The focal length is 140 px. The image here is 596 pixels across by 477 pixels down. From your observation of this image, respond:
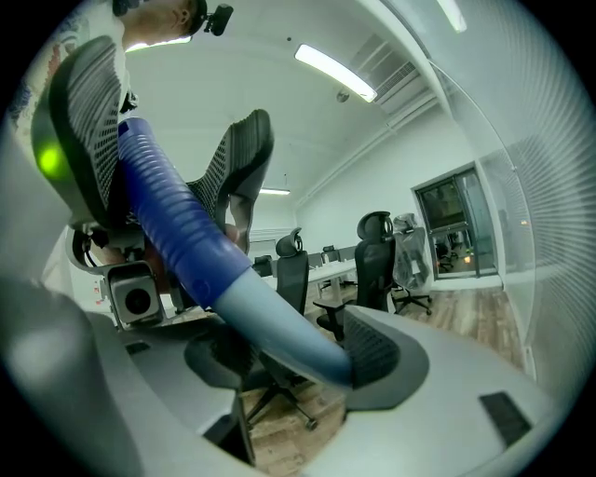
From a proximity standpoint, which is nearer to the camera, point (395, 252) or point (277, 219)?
point (395, 252)

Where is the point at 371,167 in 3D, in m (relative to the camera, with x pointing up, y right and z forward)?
(1.701, 1.702, 2.939)

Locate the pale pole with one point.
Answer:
[270,320]

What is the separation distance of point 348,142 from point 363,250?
3735 mm

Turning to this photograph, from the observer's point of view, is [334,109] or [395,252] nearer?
[395,252]

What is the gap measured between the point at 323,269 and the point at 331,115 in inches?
124.65

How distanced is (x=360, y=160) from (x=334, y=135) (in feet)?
2.998

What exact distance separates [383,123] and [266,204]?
4619 millimetres

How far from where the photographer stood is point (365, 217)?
0.864 m

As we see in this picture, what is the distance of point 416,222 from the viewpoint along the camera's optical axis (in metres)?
1.562

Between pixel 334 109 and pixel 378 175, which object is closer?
pixel 334 109

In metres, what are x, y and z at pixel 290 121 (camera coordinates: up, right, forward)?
(2.508, -0.210, 2.502)

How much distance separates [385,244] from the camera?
0.987 meters

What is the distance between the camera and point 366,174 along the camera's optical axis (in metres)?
3.086

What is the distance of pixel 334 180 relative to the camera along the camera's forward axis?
3.992 metres

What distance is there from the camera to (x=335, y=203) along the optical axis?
4.067 metres

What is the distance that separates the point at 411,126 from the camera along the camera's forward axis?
1919 mm

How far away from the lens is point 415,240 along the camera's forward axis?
153.2 cm
